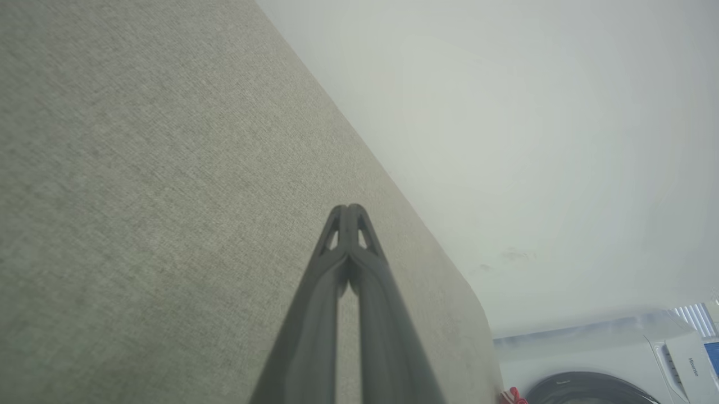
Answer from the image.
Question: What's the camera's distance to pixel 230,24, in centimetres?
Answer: 27.3 centimetres

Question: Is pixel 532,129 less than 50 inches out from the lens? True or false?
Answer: true

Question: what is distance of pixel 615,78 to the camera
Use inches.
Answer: 19.8 inches

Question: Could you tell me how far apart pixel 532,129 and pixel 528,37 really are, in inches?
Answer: 7.5 inches

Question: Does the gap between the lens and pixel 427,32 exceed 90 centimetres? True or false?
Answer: false

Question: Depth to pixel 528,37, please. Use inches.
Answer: 19.2 inches

